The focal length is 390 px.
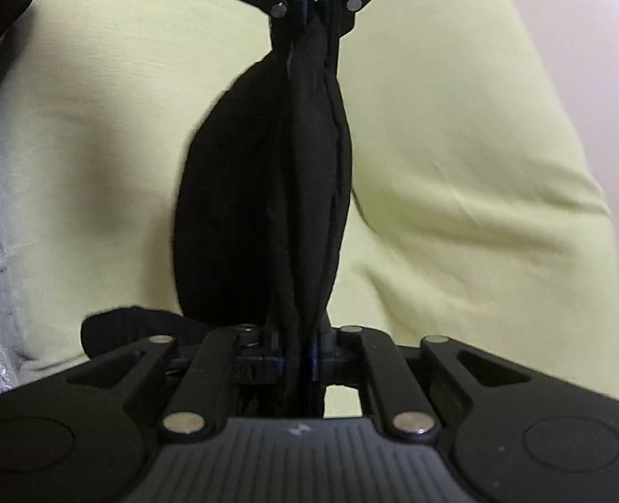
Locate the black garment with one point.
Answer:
(271, 185)

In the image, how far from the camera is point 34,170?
29.4 centimetres

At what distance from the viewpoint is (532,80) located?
1.837 ft

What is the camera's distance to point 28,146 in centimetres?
28.8

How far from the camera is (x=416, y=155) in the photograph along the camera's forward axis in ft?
2.217

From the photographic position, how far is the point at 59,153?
12.26 inches

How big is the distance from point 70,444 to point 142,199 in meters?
0.369

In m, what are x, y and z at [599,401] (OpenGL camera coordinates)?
(0.054, -0.030, -0.055)

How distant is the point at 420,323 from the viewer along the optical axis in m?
0.682

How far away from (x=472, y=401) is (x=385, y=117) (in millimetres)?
696

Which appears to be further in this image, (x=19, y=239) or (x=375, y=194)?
(x=375, y=194)

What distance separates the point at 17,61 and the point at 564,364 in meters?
0.878

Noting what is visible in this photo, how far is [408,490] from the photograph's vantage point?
4.3cm

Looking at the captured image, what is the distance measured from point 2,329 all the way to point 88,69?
0.296 meters

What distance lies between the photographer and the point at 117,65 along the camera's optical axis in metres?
0.366

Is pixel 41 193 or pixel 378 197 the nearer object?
pixel 41 193

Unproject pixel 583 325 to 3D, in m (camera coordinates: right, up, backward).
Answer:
(0.466, -0.136, -0.541)
